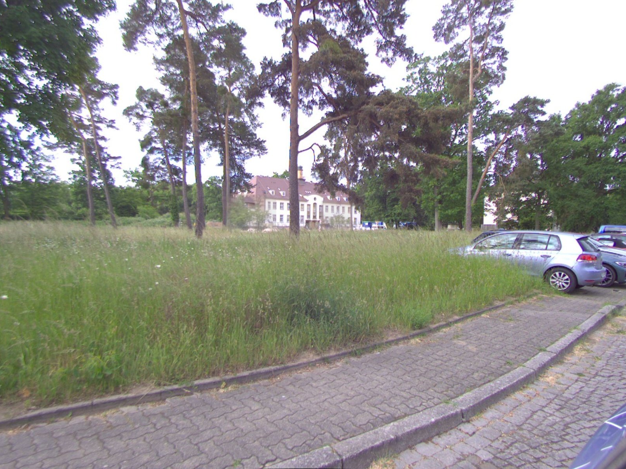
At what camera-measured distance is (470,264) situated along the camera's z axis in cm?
798

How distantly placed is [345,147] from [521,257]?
5.85 metres

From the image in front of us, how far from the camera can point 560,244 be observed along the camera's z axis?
9.61 meters

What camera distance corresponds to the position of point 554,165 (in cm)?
6353

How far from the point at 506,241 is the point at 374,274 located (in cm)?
534

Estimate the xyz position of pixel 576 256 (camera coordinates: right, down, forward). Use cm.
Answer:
(622, 50, 931)

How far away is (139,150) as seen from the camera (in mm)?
50579

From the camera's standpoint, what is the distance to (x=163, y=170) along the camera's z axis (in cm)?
5572

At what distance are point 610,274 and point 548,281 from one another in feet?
11.0

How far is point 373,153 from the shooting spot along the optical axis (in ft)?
55.8

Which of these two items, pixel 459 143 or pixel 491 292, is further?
pixel 459 143

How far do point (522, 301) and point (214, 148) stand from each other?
147 feet

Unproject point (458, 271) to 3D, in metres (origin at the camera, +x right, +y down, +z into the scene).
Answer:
(2.67, 0.66, 7.23)

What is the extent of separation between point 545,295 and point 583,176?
76.5 m

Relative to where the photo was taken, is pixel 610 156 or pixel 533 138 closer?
pixel 533 138

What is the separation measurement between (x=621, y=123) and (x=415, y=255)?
8075 cm

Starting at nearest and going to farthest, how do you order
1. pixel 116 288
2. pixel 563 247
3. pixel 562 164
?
pixel 116 288 < pixel 563 247 < pixel 562 164

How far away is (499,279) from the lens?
7.74 metres

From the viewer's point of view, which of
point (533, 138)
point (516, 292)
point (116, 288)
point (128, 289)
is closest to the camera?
point (116, 288)

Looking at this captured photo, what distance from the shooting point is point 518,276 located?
8.55 metres

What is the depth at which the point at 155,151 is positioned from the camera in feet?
171

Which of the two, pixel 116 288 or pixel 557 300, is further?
pixel 557 300

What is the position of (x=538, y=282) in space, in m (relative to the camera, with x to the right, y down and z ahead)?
(4.97, 1.02, 8.71)
